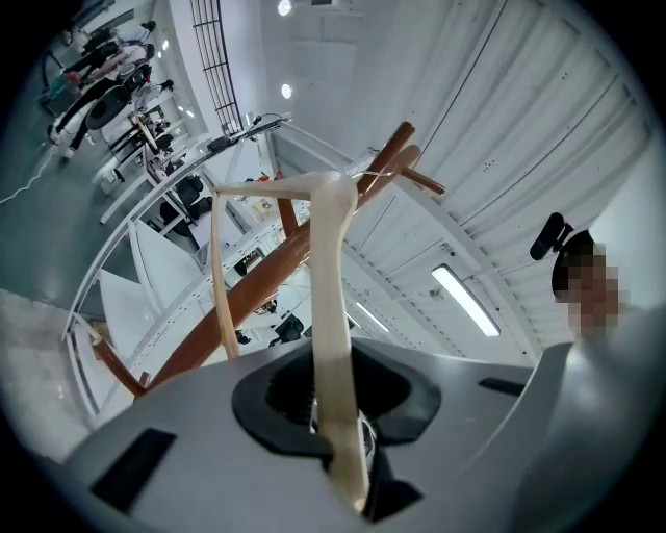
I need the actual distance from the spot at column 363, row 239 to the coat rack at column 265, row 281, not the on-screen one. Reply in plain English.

The spot at column 363, row 239 and the coat rack at column 265, row 281 are 2672 mm apart.

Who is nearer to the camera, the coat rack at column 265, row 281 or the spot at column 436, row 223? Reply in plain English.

When the coat rack at column 265, row 281 and the spot at column 436, row 223 are compared by distance to the camera, the closer is the coat rack at column 265, row 281.

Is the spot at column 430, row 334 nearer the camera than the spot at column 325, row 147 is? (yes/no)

No.

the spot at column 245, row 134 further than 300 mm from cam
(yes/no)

Yes.

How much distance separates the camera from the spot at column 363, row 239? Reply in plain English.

The camera is separated from the spot at column 363, row 239 by 2701 mm.

